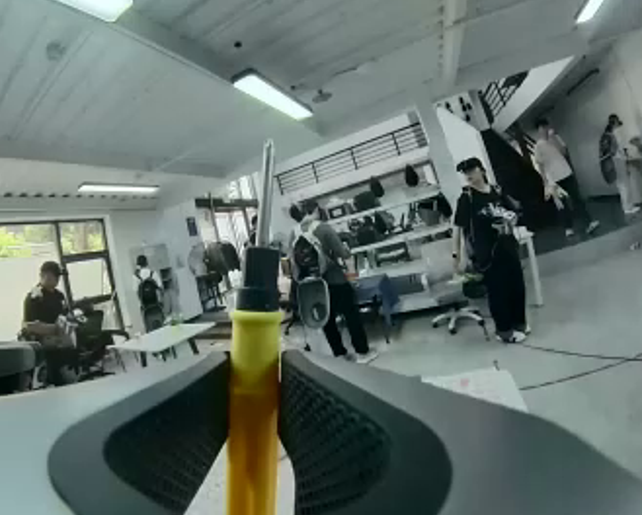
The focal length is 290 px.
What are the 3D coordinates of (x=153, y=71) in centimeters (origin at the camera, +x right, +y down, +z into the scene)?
(-124.7, -142.5, 174.5)

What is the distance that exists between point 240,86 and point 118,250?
412.7 centimetres

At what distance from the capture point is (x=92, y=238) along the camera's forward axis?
445.0cm

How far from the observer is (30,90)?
4.219 ft

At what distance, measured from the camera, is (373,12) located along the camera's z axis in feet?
6.189

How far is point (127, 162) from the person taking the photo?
3043 mm

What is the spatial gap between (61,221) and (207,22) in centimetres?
468.0

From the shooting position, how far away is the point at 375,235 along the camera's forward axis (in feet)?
12.014

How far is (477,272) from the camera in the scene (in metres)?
2.442

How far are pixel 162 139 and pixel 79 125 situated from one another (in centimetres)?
103.0

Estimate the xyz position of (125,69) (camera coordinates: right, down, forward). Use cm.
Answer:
(-139.0, -137.2, 158.7)

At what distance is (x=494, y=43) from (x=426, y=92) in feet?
3.337

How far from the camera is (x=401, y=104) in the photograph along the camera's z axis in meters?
3.600

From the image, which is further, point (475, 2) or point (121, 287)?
point (121, 287)

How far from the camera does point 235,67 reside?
208.7 centimetres

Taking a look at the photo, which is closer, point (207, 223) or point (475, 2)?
point (475, 2)

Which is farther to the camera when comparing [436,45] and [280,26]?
[436,45]
